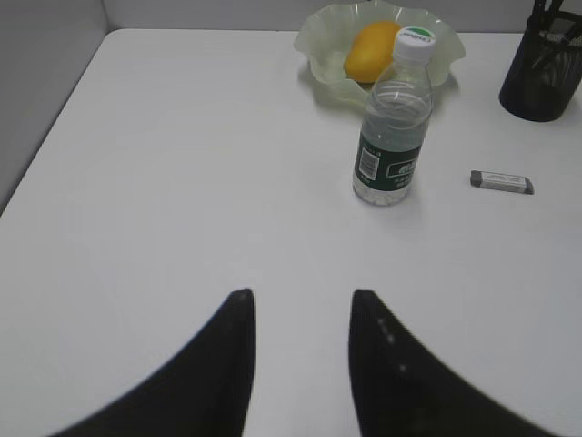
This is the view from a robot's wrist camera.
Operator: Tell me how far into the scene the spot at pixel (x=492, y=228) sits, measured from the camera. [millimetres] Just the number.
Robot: 439
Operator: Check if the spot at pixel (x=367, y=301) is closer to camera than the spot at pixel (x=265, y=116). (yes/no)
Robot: Yes.
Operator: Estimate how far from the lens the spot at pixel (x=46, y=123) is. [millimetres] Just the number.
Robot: 526
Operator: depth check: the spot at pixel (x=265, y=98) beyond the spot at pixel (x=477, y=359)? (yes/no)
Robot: Yes.
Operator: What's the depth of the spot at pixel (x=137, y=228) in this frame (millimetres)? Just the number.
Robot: 437
